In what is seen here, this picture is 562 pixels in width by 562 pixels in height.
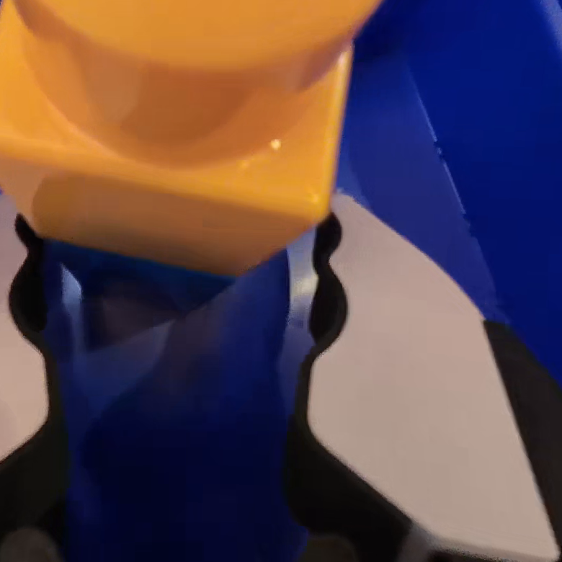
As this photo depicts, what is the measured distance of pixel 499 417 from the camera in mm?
82

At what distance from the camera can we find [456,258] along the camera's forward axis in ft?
0.590

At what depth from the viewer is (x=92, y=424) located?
0.147 metres

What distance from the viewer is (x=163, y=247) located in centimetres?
7.2

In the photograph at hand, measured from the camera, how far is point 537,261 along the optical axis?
0.536 ft
